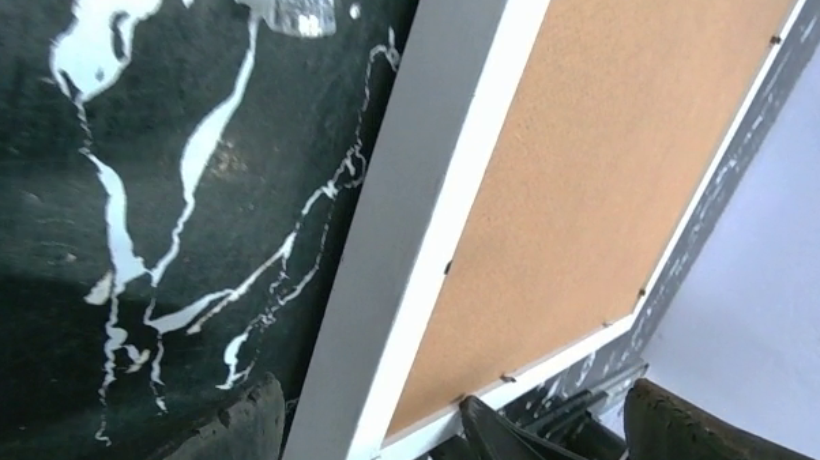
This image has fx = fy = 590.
Before grasping the brown fibreboard backing at (650,51), should you move the gripper right? Return a boolean. -> True
my fingertips and the white frame bar at (477,23): how far apart? -> 85 millimetres
How far forward is the brown fibreboard backing at (650,51), measured from the fingertips along where the gripper points? -> 151 millimetres
